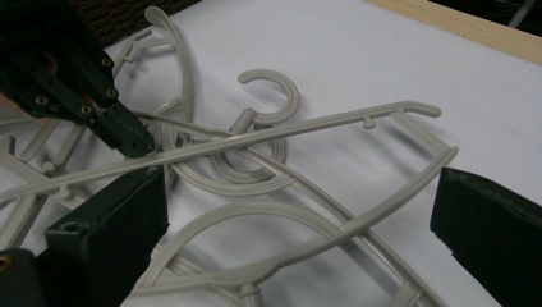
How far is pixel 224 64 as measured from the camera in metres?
0.318

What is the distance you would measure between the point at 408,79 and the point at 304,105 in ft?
0.373

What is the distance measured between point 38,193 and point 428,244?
28.6 cm

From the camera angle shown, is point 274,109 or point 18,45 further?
point 274,109

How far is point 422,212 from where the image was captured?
206mm

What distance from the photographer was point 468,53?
306 mm

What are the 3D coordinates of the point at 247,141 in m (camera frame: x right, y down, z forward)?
(-0.019, -0.010, 0.230)

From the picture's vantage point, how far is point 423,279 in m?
0.180

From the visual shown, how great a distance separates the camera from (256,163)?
0.239 meters

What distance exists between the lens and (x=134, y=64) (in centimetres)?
32.6

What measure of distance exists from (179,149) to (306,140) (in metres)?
0.109

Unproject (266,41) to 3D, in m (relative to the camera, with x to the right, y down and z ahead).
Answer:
(-0.005, -0.137, 0.340)

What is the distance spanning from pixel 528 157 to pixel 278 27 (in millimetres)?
292

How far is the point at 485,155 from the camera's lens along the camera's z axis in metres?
0.231

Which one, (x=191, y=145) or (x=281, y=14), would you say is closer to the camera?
(x=191, y=145)

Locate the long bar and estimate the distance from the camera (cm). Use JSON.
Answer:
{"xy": [288, 131], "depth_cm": 23.6}

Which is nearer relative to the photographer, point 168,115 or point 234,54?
point 168,115

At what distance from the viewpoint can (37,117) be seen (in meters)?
0.169
